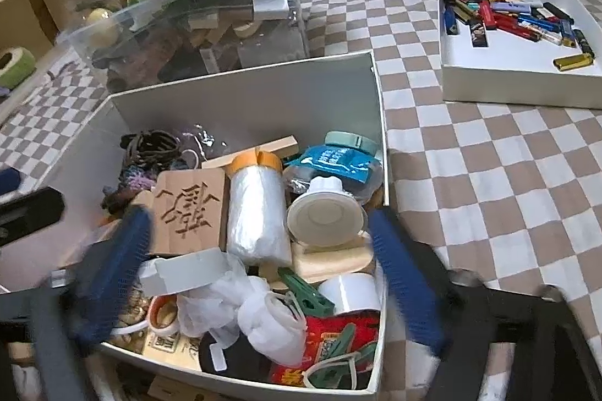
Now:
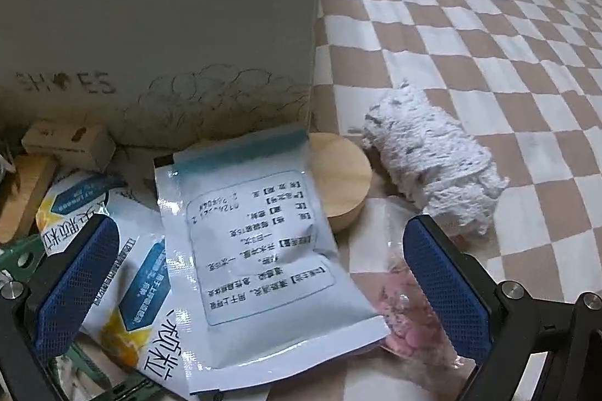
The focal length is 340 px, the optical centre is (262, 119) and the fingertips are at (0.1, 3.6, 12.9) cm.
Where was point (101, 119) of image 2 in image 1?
[215, 391]
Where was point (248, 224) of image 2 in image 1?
out of view
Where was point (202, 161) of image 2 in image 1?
out of view
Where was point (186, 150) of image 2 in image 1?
out of view
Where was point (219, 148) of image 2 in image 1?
out of view
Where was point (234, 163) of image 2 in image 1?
out of view
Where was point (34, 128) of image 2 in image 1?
[157, 384]
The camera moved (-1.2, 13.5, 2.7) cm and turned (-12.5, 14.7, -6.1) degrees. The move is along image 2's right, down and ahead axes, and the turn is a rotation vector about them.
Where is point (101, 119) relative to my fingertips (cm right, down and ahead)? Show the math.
Same point in image 1: (215, 391)
Lens distortion: too large to triangulate
Estimated depth ~ 16.1 cm
Right of the camera ~ -8.3 cm
Down from the camera ~ 0.0 cm
From the fingertips = (right, down, depth) - fingertips = (-8.3, 0.0, 16.1) - (0.1, 3.6, 12.9) = (-8.4, -3.6, 3.2) cm
If I closed now, would that point be between the fingertips? no
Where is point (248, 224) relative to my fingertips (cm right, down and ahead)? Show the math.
Same point in image 1: out of view, so can't triangulate
Estimated depth ~ 11.4 cm
Right of the camera ~ -0.5 cm
Down from the camera ~ 3.7 cm
From the fingertips = (right, down, depth) - fingertips = (-0.5, 3.7, 11.4) - (0.1, 3.6, 12.9) = (-0.6, 0.1, -1.5) cm
If I closed now, would that point be between the fingertips? yes
